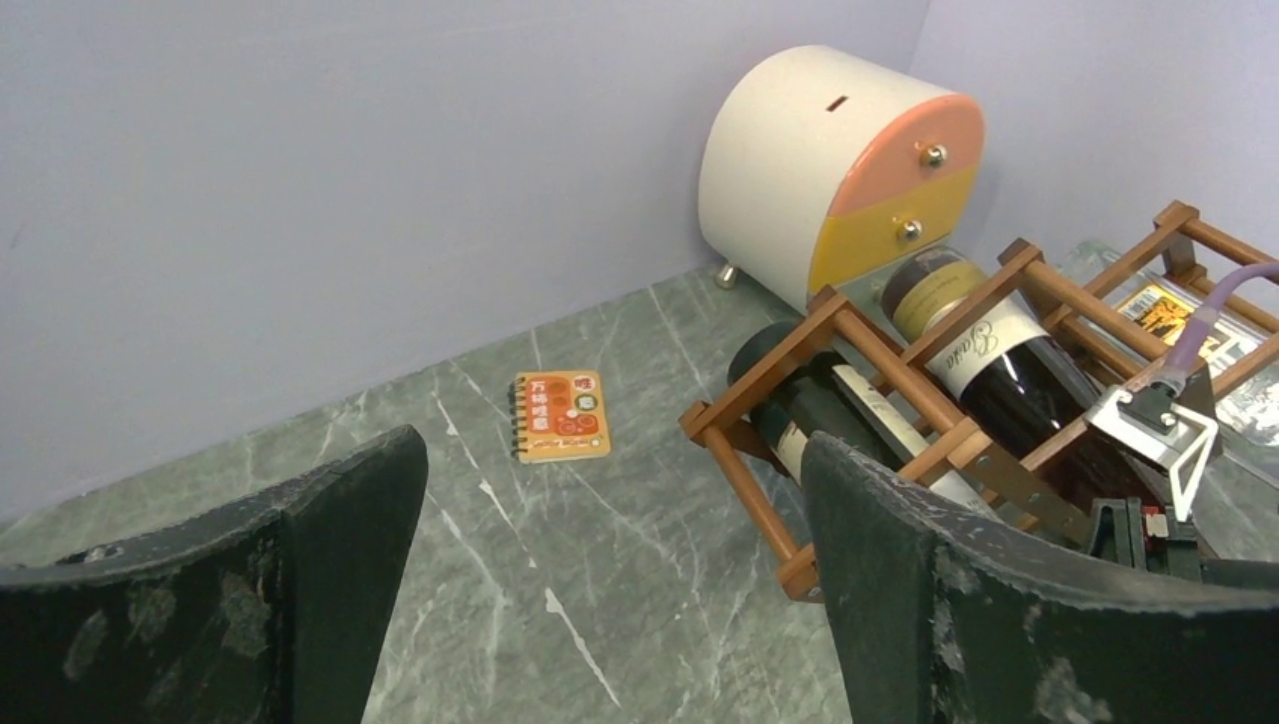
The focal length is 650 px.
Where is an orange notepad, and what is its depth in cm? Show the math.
Location: (557, 398)
Edge pixels: (514, 418), (603, 413)
Apparent size = √((603 − 514)² + (418 − 413)²) = 89 px
Physical size ≈ 8.1 cm
Depth = focal length × physical size ÷ apparent size = 650 × 8.1 ÷ 89 = 59.2 cm
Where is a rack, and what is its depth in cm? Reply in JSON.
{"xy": [1041, 282], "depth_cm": 41.6}
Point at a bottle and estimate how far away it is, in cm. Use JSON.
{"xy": [1005, 370], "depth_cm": 43.4}
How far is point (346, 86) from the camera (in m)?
0.47
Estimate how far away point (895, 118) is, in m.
0.53
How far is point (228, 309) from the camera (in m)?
0.51
